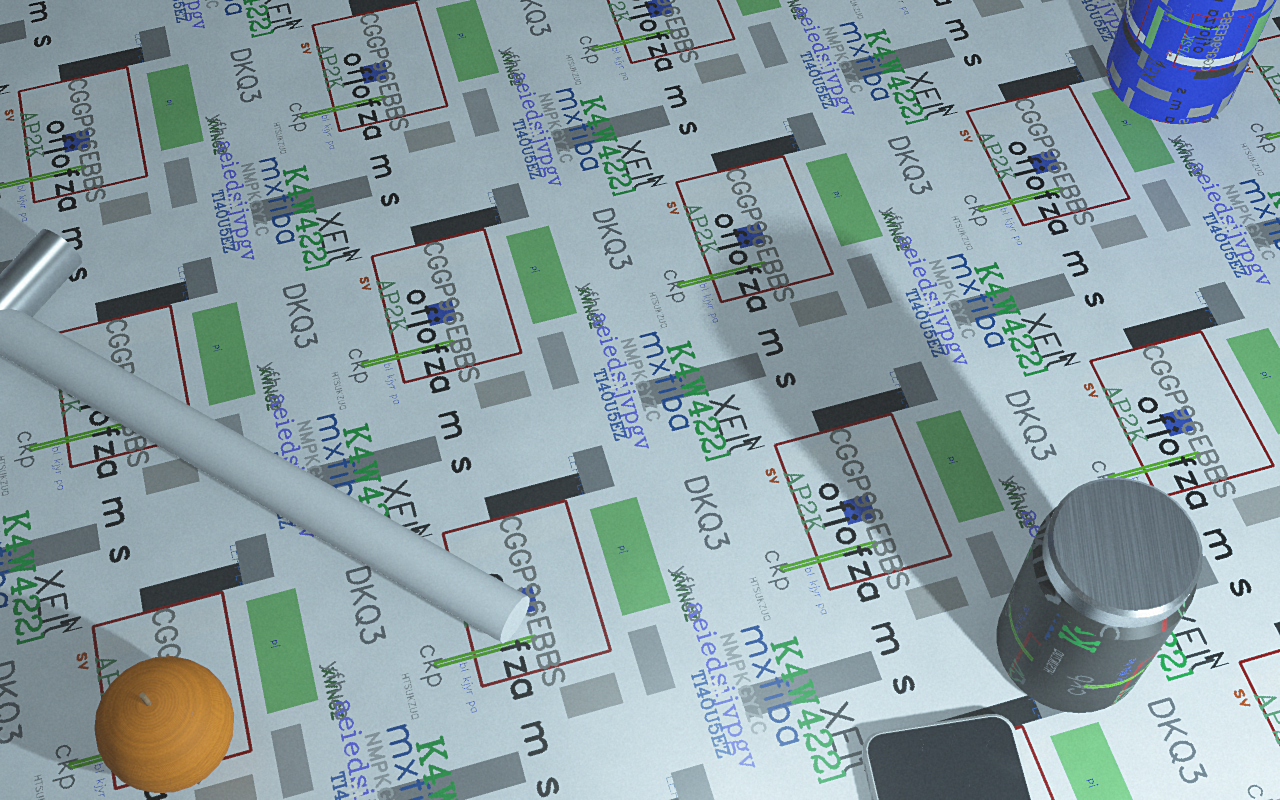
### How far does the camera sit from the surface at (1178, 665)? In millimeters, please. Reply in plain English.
I'd estimate 785 millimeters.

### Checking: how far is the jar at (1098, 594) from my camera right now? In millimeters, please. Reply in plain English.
About 678 millimeters from the camera.

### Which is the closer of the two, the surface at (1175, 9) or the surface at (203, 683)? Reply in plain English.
The nearer one is the surface at (203, 683).

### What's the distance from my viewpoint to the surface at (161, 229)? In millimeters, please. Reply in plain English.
Estimated at 916 millimeters.

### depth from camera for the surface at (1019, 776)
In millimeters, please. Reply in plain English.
752 millimeters, roughly.

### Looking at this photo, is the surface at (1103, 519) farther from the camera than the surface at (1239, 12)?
No

